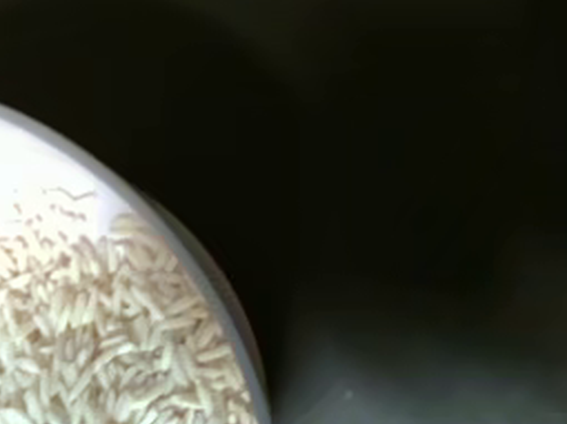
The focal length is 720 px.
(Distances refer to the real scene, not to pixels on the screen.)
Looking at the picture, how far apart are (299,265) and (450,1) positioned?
0.055 meters

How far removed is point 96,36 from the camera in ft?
0.469

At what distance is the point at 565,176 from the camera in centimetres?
13.0

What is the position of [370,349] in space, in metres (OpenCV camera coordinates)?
(0.016, 0.026, 0.137)

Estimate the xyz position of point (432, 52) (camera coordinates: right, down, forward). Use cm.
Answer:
(2.6, -2.9, 13.2)

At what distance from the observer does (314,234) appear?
13.8 cm

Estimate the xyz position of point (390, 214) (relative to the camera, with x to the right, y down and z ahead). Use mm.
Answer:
(20, 1, 135)

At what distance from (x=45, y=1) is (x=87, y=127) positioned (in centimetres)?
2.7

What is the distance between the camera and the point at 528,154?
131 millimetres

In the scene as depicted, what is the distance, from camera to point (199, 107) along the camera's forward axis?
0.140 metres

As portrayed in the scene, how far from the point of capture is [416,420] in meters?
0.136

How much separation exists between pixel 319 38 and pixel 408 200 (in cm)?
3.4

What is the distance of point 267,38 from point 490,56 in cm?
4.0

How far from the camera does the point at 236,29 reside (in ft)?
0.454

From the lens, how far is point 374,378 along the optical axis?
0.450ft

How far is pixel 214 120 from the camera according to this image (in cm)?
14.0

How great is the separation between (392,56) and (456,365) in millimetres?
58

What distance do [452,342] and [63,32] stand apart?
0.319 ft
